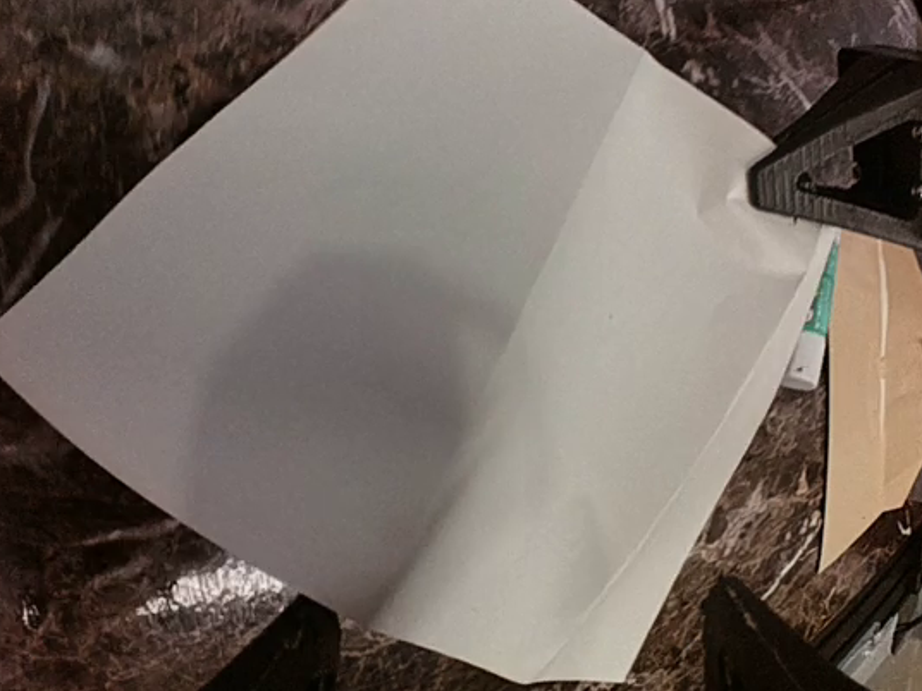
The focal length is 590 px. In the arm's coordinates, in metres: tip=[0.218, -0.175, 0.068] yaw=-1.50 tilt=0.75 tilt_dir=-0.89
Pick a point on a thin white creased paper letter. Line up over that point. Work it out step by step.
Thin white creased paper letter: pixel (439, 329)
Spot straight below the gripper: (364, 504)
Offset right in the picture ≈ 0.025 m
Offset up in the picture ≈ 0.046 m
Picture right, in the arm's axes = (cos(yaw), sin(yaw)) = (cos(-1.50), sin(-1.50)) = (0.071, -0.997)
Picture up, in the arm's axes = (-sin(yaw), cos(yaw)) = (0.997, 0.071)
Move = offset right * picture right + offset up * picture up = 0.025 * (0.071, -0.997) + 0.046 * (0.997, 0.071) = (0.048, -0.022) m
Goal = tip + move = (0.218, -0.175) + (0.048, -0.022) = (0.266, -0.197) m
Distance to move = sqrt(0.048^2 + (-0.022)^2) = 0.053 m
Lined up before the move (within 0.02 m)? 0.053 >= 0.02, so no
